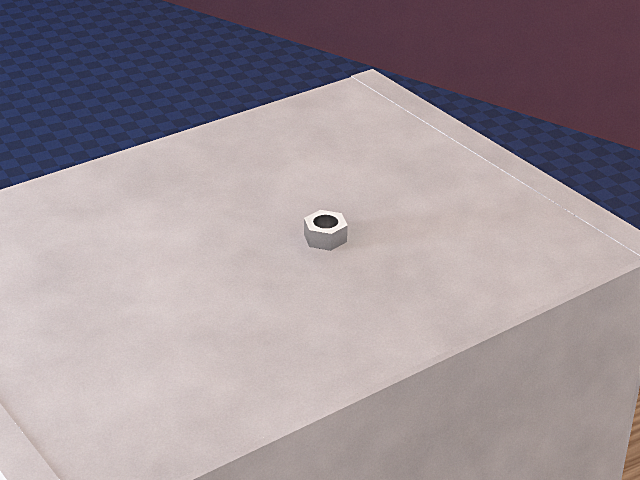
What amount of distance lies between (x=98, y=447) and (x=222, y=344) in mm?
80

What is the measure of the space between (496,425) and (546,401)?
0.033 m

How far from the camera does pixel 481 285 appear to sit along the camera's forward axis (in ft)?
2.012

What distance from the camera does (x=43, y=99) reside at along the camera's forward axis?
3.466 metres

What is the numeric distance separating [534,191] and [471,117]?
276.2 cm

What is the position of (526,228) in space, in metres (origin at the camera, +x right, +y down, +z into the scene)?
(0.104, -0.006, 0.654)

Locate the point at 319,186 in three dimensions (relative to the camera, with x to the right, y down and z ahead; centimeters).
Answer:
(0.0, -2.8, 68.5)

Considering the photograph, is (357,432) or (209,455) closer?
(209,455)

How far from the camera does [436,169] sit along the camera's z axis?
701 millimetres

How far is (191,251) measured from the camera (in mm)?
633

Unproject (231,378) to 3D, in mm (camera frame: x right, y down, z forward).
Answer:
(-38, 59, 554)

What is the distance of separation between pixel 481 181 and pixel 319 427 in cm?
20.8

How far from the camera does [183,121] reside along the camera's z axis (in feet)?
11.075

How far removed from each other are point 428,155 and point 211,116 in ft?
8.932

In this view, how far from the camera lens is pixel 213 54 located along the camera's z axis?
3.706 m

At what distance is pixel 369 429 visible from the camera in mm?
558

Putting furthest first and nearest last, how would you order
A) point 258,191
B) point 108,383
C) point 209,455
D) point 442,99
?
point 442,99, point 258,191, point 108,383, point 209,455

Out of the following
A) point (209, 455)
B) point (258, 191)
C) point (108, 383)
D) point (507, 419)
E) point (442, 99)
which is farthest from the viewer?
point (442, 99)

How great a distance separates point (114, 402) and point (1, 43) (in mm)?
3372

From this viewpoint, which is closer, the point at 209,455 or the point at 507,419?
the point at 209,455

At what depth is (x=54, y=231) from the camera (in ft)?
2.120

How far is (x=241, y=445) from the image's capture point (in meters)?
0.520

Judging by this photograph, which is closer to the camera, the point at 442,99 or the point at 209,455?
the point at 209,455
